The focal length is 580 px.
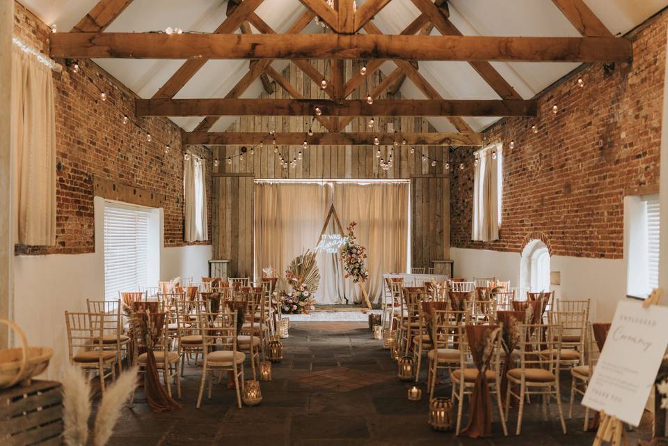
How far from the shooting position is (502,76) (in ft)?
32.6

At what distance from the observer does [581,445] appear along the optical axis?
475 cm

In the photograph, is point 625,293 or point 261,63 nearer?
point 625,293

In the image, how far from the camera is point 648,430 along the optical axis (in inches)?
203

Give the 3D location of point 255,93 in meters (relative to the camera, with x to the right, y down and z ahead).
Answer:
(-2.01, -3.32, 14.78)

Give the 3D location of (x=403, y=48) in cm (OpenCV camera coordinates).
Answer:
(79, -198, 657)

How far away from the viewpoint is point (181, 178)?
12359 mm

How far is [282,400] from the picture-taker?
6086 millimetres

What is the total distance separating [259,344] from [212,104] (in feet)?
13.3

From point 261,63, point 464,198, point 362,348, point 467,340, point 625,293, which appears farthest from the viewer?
point 464,198

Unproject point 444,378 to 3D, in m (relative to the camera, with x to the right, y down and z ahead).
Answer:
(1.37, 1.93, 7.15)

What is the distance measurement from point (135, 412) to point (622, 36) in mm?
6741

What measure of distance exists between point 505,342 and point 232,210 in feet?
35.0

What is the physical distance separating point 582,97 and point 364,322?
20.2 feet

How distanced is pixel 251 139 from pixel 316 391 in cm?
727

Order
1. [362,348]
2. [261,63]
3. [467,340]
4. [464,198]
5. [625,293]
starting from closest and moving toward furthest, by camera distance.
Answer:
[467,340], [625,293], [362,348], [261,63], [464,198]

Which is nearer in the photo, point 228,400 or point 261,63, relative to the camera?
point 228,400

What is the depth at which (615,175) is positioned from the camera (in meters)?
6.94

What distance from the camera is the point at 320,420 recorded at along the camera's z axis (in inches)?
213

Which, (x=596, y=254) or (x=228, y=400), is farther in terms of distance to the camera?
(x=596, y=254)

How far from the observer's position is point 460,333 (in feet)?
17.5

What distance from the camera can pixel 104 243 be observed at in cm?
853

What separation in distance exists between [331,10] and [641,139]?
373cm
